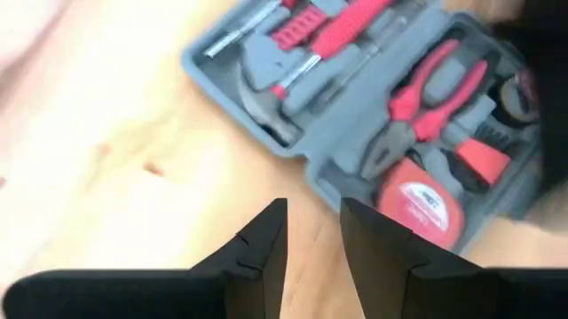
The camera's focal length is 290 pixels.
The red-handled driver at pixel (x=342, y=26): left or right of the hand?
A) right B) left
A
Verify: TCP axis passes within 10 mm of the hammer at pixel (x=265, y=112).
A) No B) Yes
A
Check: the red tape measure at pixel (x=417, y=204) lies to the left of the end effector?
A) No B) Yes
A
If I'm looking through this camera, how far away is the red-handled driver at pixel (x=342, y=26)?
A) 238 mm B) 506 mm
A
